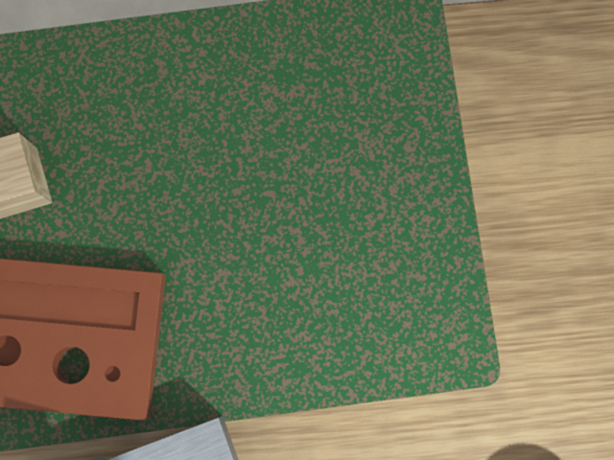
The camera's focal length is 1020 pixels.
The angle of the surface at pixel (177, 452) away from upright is 90°.
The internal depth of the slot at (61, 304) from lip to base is 0.4 cm.
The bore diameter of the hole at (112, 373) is 1.1 cm.
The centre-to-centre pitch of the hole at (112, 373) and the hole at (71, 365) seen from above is 2.9 cm.
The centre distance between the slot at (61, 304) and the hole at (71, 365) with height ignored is 4.2 cm.
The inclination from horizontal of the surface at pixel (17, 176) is 0°.
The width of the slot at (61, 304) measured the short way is 2.6 cm.
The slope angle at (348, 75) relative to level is 0°.
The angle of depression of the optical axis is 82°.
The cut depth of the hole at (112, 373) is 0.6 cm.
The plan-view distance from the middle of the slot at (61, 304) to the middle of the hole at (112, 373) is 5.9 cm.
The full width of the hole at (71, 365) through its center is 2.5 cm.
